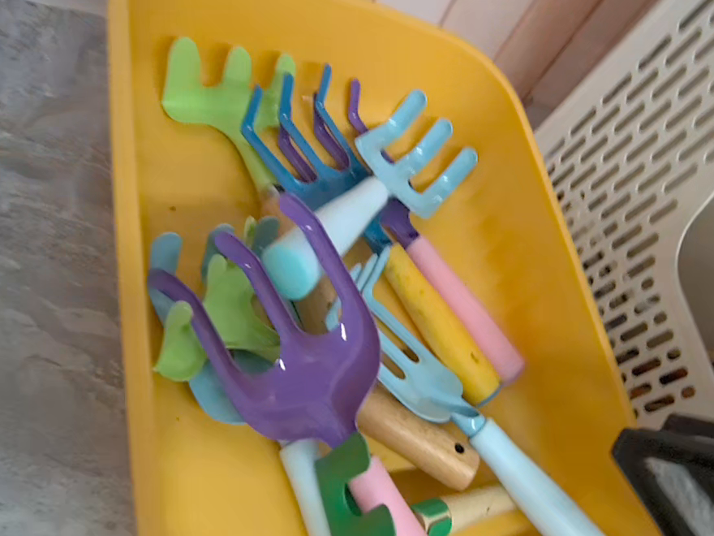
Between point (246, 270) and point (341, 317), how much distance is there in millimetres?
47

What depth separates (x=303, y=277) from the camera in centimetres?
25.4

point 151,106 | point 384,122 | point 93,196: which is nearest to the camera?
point 93,196

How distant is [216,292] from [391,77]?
0.178m

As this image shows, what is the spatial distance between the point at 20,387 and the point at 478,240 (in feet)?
0.873

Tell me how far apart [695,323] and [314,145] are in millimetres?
255

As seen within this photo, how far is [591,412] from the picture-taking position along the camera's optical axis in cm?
28.9

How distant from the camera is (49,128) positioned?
30.0 cm

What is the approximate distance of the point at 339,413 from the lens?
0.238 m

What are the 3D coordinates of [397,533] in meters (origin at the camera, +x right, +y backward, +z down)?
(0.017, -0.223, 0.106)

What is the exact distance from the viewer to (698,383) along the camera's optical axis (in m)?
0.303

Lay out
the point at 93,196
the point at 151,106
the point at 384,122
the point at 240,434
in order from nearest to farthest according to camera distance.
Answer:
the point at 240,434, the point at 93,196, the point at 151,106, the point at 384,122

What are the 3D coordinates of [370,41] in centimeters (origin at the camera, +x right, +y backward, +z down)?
(1.0, -33.3, -12.1)

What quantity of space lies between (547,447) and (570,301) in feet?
0.272

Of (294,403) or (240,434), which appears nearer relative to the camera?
(294,403)

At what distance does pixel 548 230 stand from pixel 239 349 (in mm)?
195

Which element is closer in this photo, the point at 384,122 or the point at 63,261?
the point at 63,261

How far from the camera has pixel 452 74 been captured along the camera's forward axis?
35.7 centimetres

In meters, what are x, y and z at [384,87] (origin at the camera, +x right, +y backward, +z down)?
(0.019, -0.359, -0.105)

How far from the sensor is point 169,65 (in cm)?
30.8

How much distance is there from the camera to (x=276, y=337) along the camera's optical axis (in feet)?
0.842

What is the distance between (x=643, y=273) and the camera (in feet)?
1.131

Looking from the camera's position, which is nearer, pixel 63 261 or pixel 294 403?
pixel 294 403
